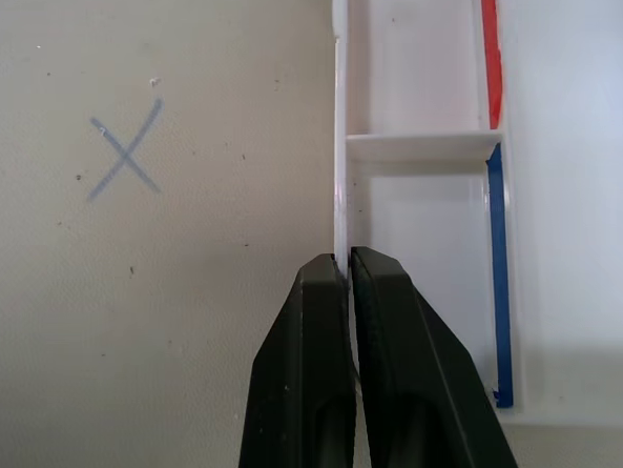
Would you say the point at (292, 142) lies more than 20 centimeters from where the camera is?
no
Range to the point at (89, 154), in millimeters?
124 millimeters
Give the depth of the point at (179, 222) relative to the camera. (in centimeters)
11.8 centimeters
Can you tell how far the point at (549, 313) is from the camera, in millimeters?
100 millimeters
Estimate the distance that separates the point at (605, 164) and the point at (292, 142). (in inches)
3.3 inches
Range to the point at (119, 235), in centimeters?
11.8 centimeters
